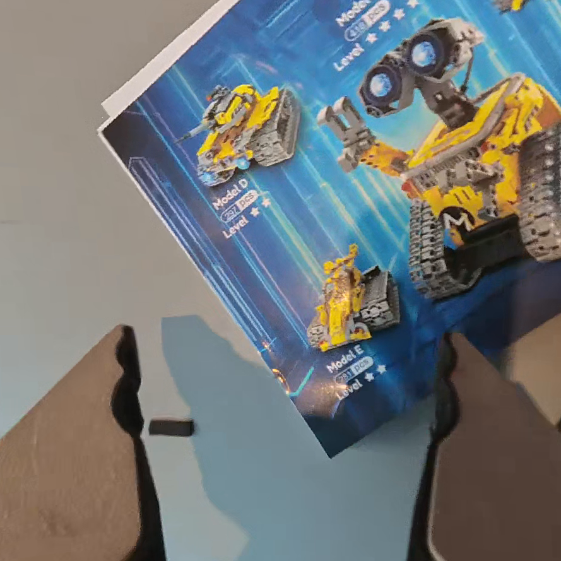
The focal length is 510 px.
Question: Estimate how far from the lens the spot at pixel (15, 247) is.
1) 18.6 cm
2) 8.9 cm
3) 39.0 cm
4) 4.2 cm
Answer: 1

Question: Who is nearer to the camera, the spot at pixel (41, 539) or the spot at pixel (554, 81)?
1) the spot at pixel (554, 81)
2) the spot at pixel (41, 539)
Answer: 2

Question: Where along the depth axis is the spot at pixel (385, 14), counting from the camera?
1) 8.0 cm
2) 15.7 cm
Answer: 2

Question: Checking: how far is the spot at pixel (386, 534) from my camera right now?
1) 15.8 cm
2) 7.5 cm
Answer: 1

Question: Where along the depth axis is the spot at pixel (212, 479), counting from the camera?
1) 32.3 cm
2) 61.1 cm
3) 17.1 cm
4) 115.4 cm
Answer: 3

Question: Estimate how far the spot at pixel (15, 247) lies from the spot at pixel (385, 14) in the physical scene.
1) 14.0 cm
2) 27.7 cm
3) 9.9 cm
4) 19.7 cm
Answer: 1

